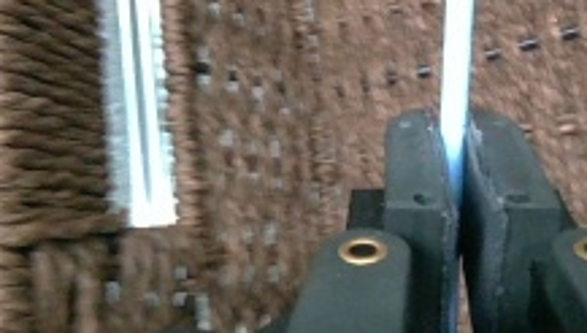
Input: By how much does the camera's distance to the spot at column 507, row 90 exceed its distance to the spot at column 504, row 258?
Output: roughly 0.103m
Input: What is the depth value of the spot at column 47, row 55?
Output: roughly 0.120m
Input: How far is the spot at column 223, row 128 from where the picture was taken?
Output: roughly 0.166m
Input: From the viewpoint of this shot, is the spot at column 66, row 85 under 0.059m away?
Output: no
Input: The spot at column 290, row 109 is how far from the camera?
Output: roughly 0.197m
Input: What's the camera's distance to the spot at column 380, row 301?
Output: roughly 0.063m
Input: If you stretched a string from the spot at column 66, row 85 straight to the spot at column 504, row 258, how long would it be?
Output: roughly 0.092m
